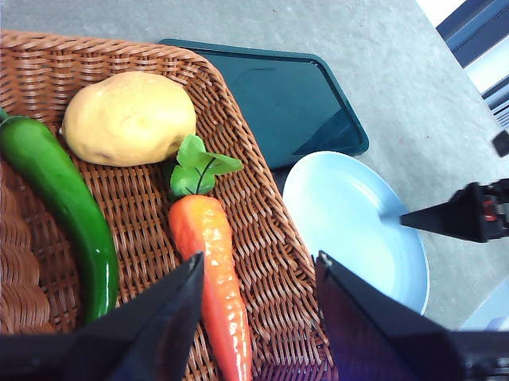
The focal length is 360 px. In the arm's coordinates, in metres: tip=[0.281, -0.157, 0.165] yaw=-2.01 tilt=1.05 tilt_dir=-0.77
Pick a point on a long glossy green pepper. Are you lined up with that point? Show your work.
Long glossy green pepper: at (67, 210)
Going straight down, the gripper lands at: (147, 344)
Error right in the picture ≈ -0.070 m
Error up in the picture ≈ 0.062 m
Picture right, in the arm's axes = (cos(yaw), sin(yaw)) = (cos(-2.01), sin(-2.01)) = (-0.425, -0.905)
Picture up, in the arm's axes = (-sin(yaw), cos(yaw)) = (0.905, -0.425)
Move = error right * picture right + error up * picture up = -0.070 * (-0.425, -0.905) + 0.062 * (0.905, -0.425) = (0.086, 0.037) m
New position = tip + move = (0.281, -0.157) + (0.086, 0.037) = (0.367, -0.120) m
Distance to move = sqrt(0.086^2 + 0.037^2) = 0.094 m
Lined up (within 0.02 m)? 0.094 >= 0.02, so no
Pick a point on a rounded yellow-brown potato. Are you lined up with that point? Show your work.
Rounded yellow-brown potato: at (130, 117)
Going straight down, the gripper lands at: (147, 344)
Error right in the picture ≈ -0.052 m
Error up in the picture ≈ 0.123 m
Picture right, in the arm's axes = (cos(yaw), sin(yaw)) = (cos(-2.01), sin(-2.01)) = (-0.425, -0.905)
Picture up, in the arm's axes = (-sin(yaw), cos(yaw)) = (0.905, -0.425)
Move = error right * picture right + error up * picture up = -0.052 * (-0.425, -0.905) + 0.123 * (0.905, -0.425) = (0.133, -0.005) m
New position = tip + move = (0.281, -0.157) + (0.133, -0.005) = (0.414, -0.162) m
Distance to move = sqrt(0.133^2 + (-0.005)^2) = 0.133 m
Lined up (within 0.02 m)? 0.133 >= 0.02, so no
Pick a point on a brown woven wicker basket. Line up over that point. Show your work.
Brown woven wicker basket: at (270, 239)
Going straight down, the gripper lands at: (147, 344)
Error right in the picture ≈ 0.067 m
Error up in the picture ≈ 0.074 m
Picture right, in the arm's axes = (cos(yaw), sin(yaw)) = (cos(-2.01), sin(-2.01)) = (-0.425, -0.905)
Picture up, in the arm's axes = (-sin(yaw), cos(yaw)) = (0.905, -0.425)
Move = error right * picture right + error up * picture up = 0.067 * (-0.425, -0.905) + 0.074 * (0.905, -0.425) = (0.038, -0.092) m
New position = tip + move = (0.281, -0.157) + (0.038, -0.092) = (0.319, -0.249) m
Distance to move = sqrt(0.038^2 + (-0.092)^2) = 0.100 m
Lined up to begin with (within 0.02 m)? 0.100 >= 0.02, so no
